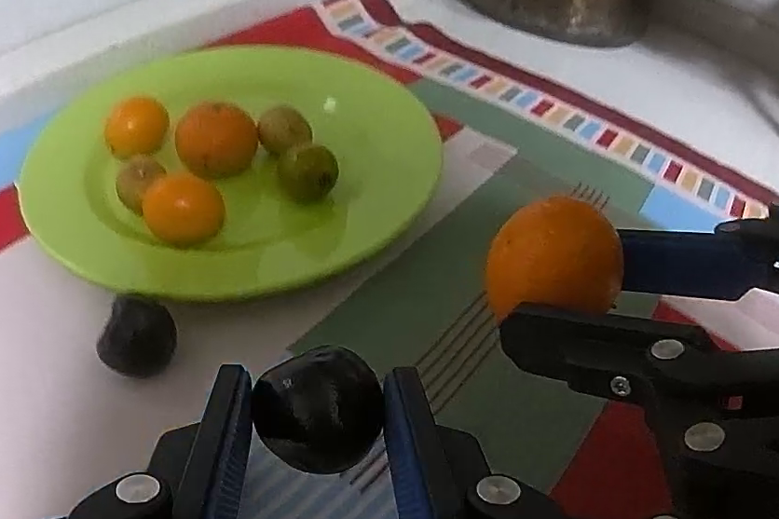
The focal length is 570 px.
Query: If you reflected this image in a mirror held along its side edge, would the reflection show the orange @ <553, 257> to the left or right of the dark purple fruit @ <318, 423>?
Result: left
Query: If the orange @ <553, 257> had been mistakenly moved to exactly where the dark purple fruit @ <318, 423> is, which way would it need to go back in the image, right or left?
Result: right
